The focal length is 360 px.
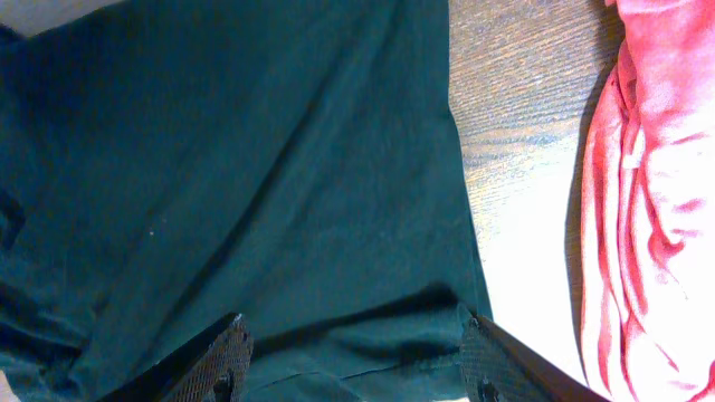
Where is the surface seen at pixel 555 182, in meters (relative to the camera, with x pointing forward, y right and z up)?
(0.256, 0.143, 0.013)

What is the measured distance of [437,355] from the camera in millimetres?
292

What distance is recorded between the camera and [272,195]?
0.301 m

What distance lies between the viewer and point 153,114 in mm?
310

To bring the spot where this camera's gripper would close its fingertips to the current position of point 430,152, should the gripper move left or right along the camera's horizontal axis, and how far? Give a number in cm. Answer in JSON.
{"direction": "right", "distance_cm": 5.7}

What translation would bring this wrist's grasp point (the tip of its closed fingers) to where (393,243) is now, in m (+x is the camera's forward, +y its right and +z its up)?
(0.195, 0.032, 0.000)

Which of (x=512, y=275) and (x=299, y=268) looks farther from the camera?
(x=299, y=268)

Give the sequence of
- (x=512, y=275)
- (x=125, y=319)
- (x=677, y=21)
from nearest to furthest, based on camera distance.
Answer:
(x=677, y=21), (x=512, y=275), (x=125, y=319)

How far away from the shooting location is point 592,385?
0.925 ft

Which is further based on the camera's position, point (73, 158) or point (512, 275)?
point (73, 158)

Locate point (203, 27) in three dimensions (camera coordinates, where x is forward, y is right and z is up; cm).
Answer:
(28.4, -11.9, 13.7)

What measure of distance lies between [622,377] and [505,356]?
279mm

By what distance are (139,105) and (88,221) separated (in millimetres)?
130

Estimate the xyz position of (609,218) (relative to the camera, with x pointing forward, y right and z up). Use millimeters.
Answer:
(239, 170, -12)

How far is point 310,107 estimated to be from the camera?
0.278 meters

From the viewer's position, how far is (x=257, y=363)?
0.335 m

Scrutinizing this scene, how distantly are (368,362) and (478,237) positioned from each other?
0.140m

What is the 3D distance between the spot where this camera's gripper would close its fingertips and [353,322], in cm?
22.4

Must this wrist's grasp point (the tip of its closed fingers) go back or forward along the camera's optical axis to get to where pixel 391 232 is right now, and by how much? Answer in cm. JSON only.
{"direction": "forward", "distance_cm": 19.4}

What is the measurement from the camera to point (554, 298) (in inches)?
10.85

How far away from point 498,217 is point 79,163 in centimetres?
37.5

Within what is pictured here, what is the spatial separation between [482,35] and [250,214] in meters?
0.225

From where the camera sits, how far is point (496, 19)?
0.792 ft

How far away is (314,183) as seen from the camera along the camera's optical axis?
291 mm

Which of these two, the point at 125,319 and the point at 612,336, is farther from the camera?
the point at 125,319

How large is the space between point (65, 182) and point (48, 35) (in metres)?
0.132

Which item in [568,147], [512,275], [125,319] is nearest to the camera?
[568,147]
